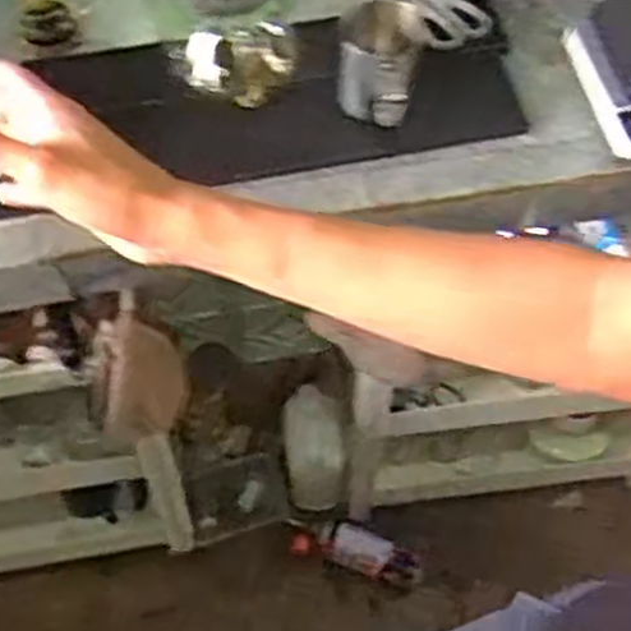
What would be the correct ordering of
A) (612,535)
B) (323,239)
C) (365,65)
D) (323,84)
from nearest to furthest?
(323,239) → (365,65) → (323,84) → (612,535)

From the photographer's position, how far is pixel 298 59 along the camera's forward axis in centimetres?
90.2

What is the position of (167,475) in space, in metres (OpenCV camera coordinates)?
(-0.194, 0.209, 1.289)

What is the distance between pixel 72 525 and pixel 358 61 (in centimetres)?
93.4

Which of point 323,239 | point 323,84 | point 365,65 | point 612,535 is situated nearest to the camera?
point 323,239

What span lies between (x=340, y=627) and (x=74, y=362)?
778mm

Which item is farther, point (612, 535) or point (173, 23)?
point (612, 535)

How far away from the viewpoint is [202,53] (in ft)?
2.95

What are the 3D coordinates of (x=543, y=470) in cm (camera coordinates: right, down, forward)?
(34.8, 23.5, 151.5)

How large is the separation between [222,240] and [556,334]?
0.19 metres

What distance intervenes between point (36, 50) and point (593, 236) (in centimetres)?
58.9

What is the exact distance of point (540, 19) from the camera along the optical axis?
961 millimetres

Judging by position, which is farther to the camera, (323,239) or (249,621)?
(249,621)

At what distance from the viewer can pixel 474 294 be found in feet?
1.79

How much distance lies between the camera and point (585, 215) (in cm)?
92.1

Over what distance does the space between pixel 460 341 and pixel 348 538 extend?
105.0 cm

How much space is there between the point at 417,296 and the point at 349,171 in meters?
0.33

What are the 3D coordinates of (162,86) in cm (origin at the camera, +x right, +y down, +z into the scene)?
(-14.5, -21.8, 90.6)

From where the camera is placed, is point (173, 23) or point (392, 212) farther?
point (173, 23)

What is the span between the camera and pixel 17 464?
4.089 ft

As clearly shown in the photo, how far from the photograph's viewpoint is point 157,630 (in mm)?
1571

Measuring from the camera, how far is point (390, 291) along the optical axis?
550mm

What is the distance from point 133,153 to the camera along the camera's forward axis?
539mm
